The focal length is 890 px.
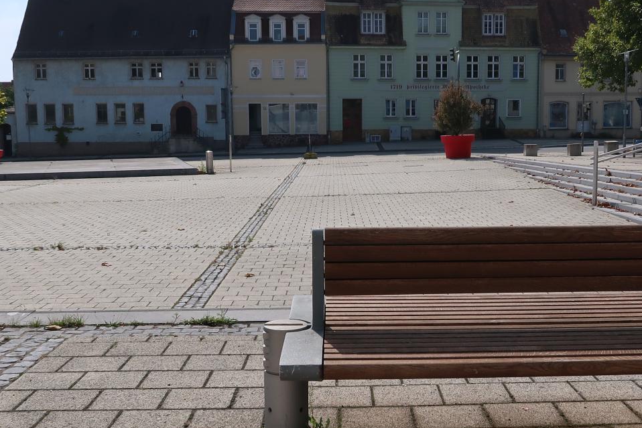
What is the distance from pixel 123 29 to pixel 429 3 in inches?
767

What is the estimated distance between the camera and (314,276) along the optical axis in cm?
402

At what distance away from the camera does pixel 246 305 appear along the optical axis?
24.5 ft

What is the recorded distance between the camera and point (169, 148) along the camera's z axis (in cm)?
5476

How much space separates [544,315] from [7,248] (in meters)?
9.29

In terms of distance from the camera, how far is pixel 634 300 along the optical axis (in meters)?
4.52

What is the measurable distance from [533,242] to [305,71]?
53.0 meters

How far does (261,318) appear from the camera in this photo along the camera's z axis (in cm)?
670

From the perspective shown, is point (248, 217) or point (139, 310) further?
point (248, 217)

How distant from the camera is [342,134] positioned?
57.1 meters

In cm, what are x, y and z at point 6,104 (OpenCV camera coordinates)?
(-1501, -526, 4346)

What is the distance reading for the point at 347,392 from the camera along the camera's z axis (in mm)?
4963

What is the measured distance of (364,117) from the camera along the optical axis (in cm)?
5737

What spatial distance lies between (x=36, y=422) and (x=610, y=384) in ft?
10.2

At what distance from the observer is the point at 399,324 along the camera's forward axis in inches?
162

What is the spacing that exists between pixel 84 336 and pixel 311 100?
50.8 m

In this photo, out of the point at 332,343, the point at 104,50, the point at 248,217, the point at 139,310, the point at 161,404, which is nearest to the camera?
the point at 332,343

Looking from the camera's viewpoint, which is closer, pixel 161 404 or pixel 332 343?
pixel 332 343

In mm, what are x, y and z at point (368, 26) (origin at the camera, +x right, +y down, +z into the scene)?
(3042, -12000, 56634)

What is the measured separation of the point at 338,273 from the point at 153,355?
2206mm

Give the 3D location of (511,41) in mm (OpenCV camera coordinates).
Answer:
(12477, -11268, 57378)

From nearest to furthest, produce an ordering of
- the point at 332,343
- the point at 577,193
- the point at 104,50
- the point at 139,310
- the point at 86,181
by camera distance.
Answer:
the point at 332,343 → the point at 139,310 → the point at 577,193 → the point at 86,181 → the point at 104,50

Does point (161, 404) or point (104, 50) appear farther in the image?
point (104, 50)
